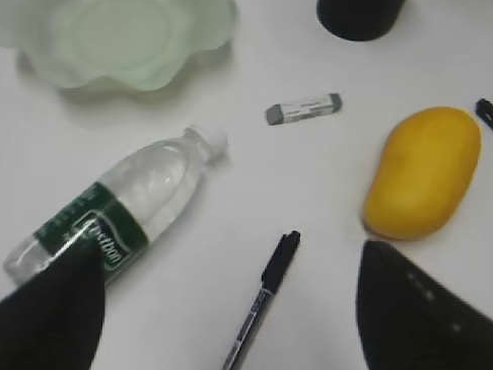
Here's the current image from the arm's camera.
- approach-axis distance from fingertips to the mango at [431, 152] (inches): 9.0
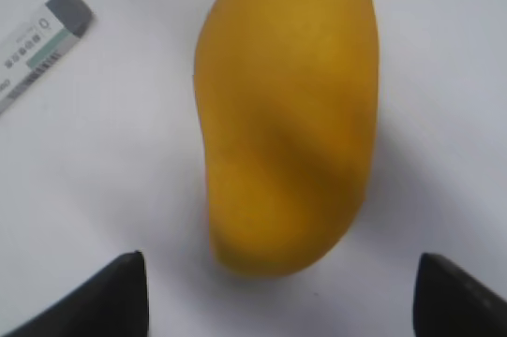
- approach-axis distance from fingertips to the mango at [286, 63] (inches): 1.5
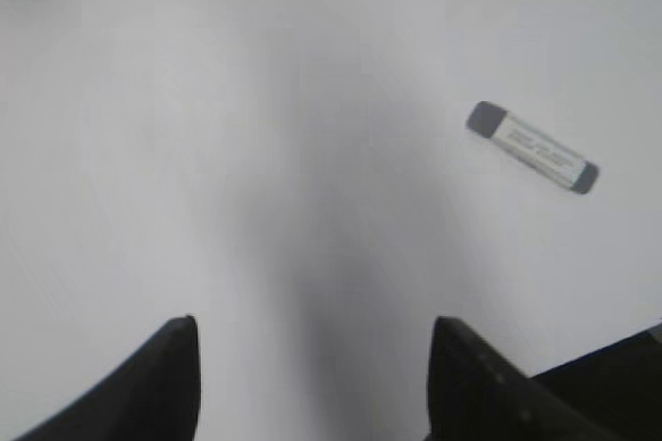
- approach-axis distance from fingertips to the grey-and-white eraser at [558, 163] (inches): 6.2
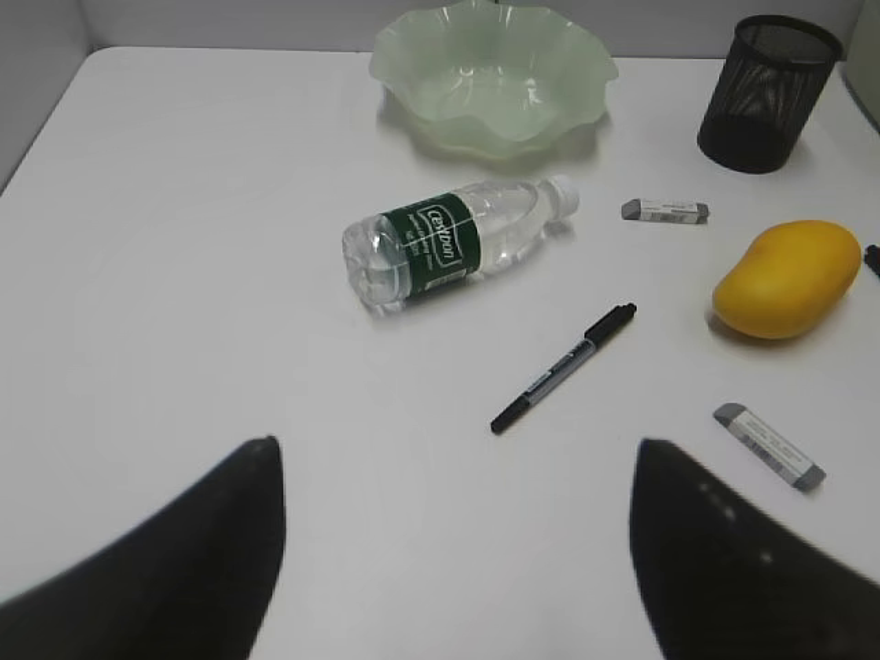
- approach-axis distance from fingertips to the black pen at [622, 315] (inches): 12.7
